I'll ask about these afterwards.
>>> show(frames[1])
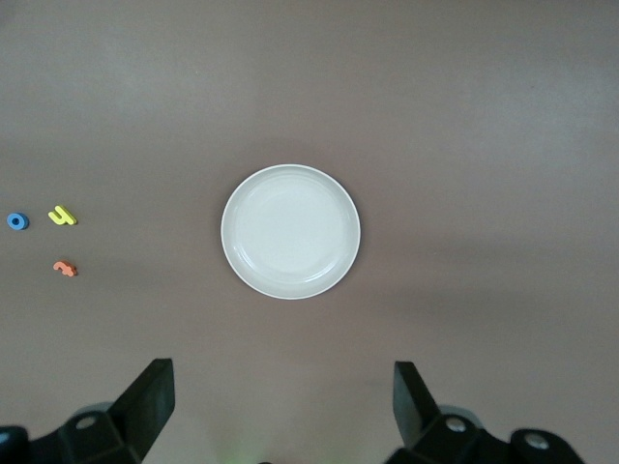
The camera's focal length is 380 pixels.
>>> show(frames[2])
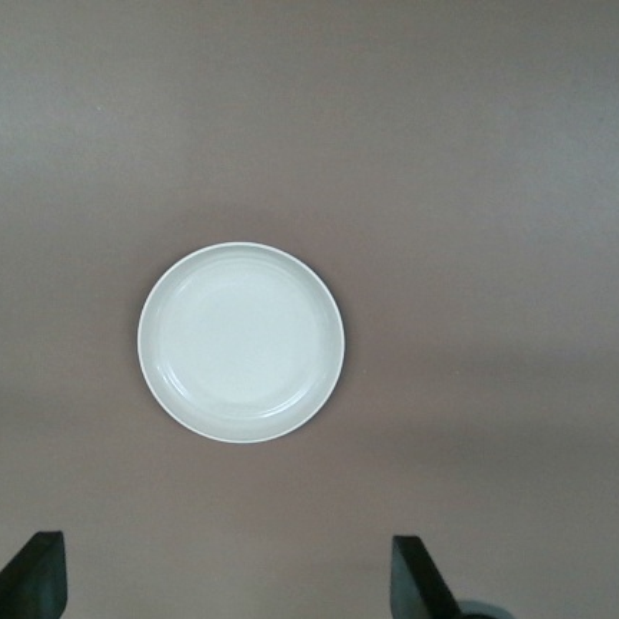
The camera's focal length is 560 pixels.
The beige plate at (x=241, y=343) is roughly 20.0 cm across.
